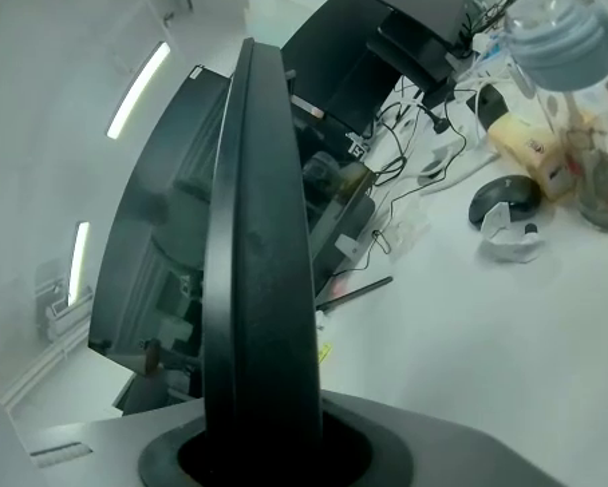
The depth at the spot at pixel (139, 206) is 11.1 inches.
With the spot at pixel (265, 344) set to zero depth, the spot at pixel (139, 266) sits at 9.3 inches.
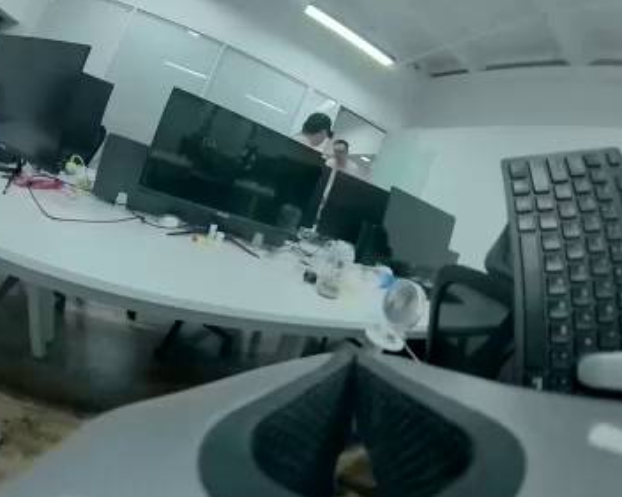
The depth at the spot at pixel (258, 96) is 124.5 inches.
With the spot at pixel (108, 239) set to zero depth, the spot at pixel (202, 76) sits at 84.6 inches.
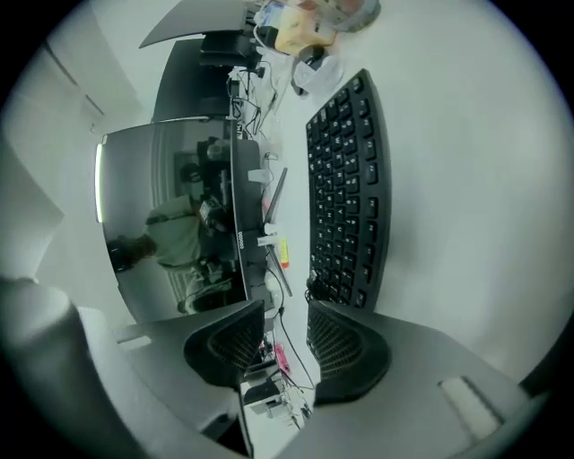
The depth at the spot at pixel (195, 166) is 10.1 inches.
With the spot at pixel (319, 106) set to zero depth, the spot at pixel (270, 197) sits at 8.7 inches.
